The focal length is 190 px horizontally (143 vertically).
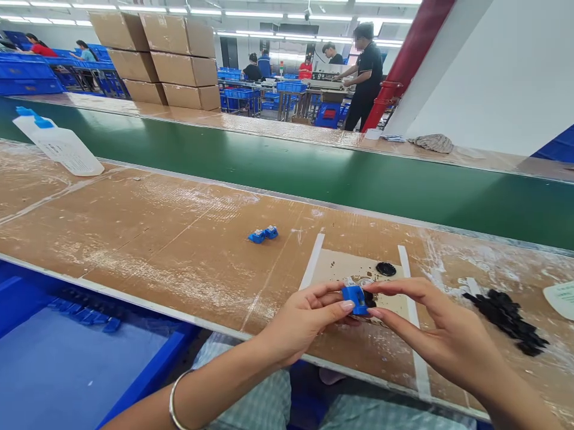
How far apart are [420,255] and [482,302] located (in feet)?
0.427

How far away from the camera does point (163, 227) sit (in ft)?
1.353

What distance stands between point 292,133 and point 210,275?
1087mm

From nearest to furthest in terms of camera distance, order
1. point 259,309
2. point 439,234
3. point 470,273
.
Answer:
point 259,309 → point 470,273 → point 439,234

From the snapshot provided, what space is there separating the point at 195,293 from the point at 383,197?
169.6 cm

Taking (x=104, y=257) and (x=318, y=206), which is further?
(x=318, y=206)

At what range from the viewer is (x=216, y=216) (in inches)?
17.86

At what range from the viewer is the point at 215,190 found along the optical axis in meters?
0.546

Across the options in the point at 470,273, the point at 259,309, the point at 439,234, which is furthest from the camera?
the point at 439,234

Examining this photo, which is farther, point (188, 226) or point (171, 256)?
point (188, 226)

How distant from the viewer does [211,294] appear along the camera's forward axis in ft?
1.003

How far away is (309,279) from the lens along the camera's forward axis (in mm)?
342

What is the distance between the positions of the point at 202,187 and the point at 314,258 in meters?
0.412

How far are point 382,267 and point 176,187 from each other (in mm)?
584

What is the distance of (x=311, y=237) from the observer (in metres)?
0.427

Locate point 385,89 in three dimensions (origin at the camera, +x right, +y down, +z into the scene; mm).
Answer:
(765, -1295, 1550)

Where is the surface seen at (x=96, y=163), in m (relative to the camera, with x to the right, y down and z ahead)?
(-0.555, -0.199, 0.541)

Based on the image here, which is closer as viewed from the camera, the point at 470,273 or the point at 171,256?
the point at 171,256

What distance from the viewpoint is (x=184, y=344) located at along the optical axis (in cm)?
40.3

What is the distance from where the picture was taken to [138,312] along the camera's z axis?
0.438m

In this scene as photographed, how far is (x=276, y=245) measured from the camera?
0.401 m

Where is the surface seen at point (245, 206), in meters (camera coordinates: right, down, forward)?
(-0.109, -0.027, 0.493)

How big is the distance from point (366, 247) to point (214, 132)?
2163 millimetres
